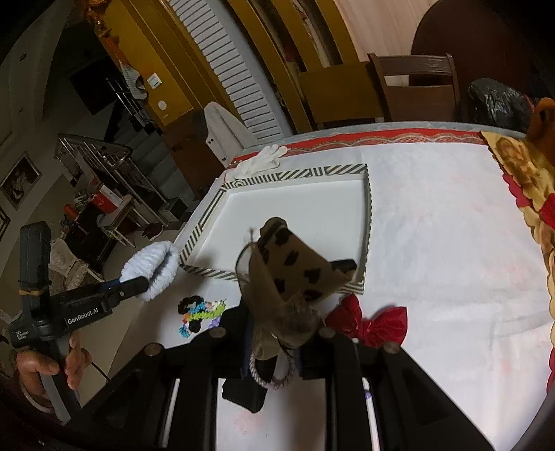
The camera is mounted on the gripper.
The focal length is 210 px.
Could you work out the distance between pixel (x=285, y=364) and pixel (x=155, y=127) in centimeters? Format: JSON
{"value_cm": 391.6}
How much distance separates the camera from pixel (x=158, y=287) in centimeters? Format: JSON
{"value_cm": 22.3}
From where the camera stands, is pixel (x=342, y=233) or pixel (x=155, y=127) closer? Format: JSON
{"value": "pixel (x=342, y=233)"}
I'd like the distance from the camera to pixel (x=131, y=127). In centimeters, please. Format: JSON
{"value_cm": 281.7}
In this picture, how far from the camera is pixel (x=369, y=130) in centimeters? Format: JSON
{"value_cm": 45.9}
